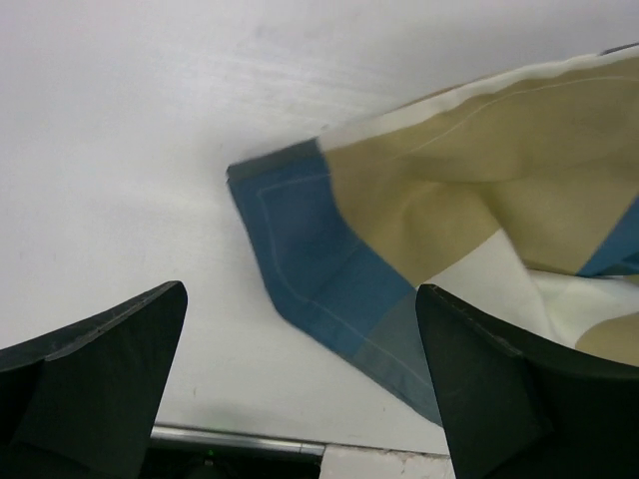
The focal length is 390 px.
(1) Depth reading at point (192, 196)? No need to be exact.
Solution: 279 millimetres.
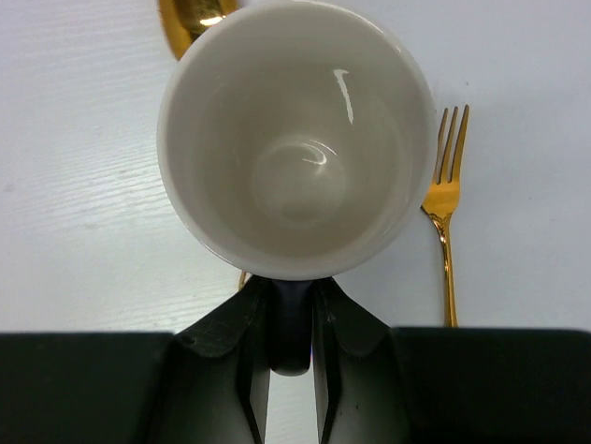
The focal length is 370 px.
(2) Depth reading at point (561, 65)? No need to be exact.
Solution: 216 millimetres.
